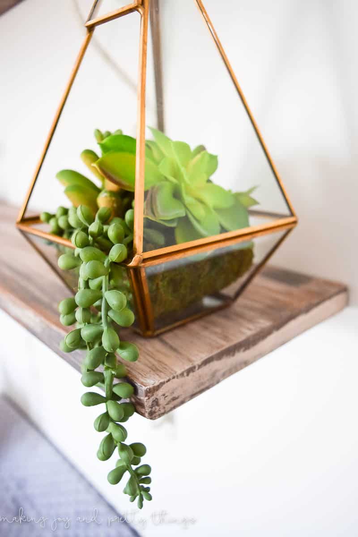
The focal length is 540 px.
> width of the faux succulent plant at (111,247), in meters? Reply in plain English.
Edge to edge, the faux succulent plant at (111,247) spans 0.125 m.
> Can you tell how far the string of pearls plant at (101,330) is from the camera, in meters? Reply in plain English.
The camera sees the string of pearls plant at (101,330) at a depth of 0.294 m.
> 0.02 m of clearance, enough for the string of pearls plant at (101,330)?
No
